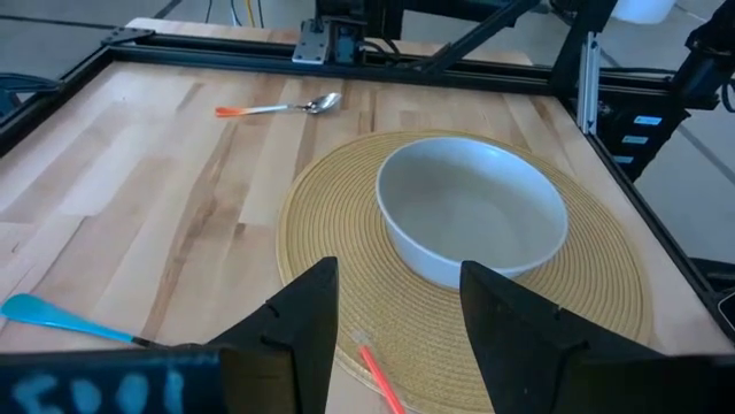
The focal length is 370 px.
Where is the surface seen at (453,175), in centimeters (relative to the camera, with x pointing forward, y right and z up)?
(40.0, 8.8, 3.8)

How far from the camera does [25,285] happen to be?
301 mm

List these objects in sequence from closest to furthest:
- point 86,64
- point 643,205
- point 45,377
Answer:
point 45,377, point 643,205, point 86,64

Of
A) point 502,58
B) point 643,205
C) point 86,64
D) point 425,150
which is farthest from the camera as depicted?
point 502,58

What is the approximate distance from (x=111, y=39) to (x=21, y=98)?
0.187m

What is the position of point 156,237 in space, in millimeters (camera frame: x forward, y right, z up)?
(347, -201, -25)

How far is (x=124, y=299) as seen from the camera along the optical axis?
0.983 ft

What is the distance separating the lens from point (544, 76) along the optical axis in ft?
2.110

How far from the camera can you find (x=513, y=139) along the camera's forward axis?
20.53 inches

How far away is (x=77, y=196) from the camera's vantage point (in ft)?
1.226

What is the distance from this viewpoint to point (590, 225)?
0.404m

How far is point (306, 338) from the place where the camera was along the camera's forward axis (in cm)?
6.8

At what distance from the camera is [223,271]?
32.7 centimetres

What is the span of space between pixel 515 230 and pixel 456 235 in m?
0.059

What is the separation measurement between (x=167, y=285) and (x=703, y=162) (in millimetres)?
2235

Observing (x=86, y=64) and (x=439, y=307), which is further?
(x=86, y=64)

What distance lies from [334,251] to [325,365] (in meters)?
0.266

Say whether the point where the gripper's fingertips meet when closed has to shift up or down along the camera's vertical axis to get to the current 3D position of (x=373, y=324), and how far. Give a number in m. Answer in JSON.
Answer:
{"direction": "down", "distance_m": 0.074}

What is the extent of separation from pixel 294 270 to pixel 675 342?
1.098 ft

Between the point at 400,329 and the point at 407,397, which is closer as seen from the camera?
the point at 407,397

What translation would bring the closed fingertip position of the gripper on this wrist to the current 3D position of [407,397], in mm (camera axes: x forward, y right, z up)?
(154, 16, -114)

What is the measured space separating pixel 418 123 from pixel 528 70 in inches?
10.46

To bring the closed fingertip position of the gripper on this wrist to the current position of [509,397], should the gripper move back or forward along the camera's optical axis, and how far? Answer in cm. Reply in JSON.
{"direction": "back", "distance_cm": 3.2}

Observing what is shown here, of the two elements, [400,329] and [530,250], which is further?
[530,250]

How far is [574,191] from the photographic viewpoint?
0.445 metres

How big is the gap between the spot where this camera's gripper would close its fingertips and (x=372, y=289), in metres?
0.222

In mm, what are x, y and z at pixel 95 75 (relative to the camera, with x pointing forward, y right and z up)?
(542, -406, 199)
